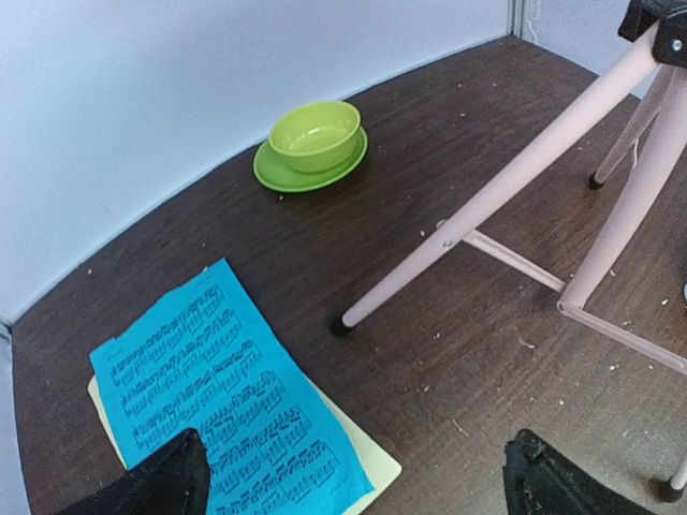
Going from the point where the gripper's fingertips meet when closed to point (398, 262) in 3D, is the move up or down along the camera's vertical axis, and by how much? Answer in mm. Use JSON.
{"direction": "up", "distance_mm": 59}

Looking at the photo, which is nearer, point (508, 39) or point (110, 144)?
point (110, 144)

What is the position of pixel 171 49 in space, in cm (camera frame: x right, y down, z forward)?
(-23.4, -28.2, 36.7)

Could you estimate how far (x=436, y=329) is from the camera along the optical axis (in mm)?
311

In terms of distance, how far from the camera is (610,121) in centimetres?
42.6

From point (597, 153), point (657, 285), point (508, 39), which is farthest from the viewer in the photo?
point (508, 39)

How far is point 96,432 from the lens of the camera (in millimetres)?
300

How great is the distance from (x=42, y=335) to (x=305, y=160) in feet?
1.50

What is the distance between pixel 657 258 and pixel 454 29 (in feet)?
1.79

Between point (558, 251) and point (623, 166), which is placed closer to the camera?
point (558, 251)

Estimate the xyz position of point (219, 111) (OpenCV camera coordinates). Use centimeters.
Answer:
(-19.3, -22.8, 46.5)

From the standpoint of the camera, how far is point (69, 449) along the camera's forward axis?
0.957 ft

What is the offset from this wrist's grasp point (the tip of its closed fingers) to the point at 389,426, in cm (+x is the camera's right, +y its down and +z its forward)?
(2.8, 7.5, 18.0)

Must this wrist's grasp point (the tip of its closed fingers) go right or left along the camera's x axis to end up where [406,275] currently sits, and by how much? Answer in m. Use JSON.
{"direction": "right", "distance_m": 0.033}

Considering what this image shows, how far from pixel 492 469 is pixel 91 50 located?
604mm

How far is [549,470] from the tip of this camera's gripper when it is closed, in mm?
52

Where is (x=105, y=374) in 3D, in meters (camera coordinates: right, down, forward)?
(-0.281, 0.121, 0.334)

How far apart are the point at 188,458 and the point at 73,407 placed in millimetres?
390

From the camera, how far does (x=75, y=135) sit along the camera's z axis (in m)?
0.36

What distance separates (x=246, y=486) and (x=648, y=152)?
1.186ft

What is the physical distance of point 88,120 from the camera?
0.36 meters

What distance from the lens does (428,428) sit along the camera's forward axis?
0.27 meters

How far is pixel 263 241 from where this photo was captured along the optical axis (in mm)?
400

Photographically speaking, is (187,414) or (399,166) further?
(399,166)

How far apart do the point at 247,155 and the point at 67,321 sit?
35.9 cm

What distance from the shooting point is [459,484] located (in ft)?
0.78

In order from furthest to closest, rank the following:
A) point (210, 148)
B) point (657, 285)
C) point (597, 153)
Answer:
1. point (210, 148)
2. point (597, 153)
3. point (657, 285)
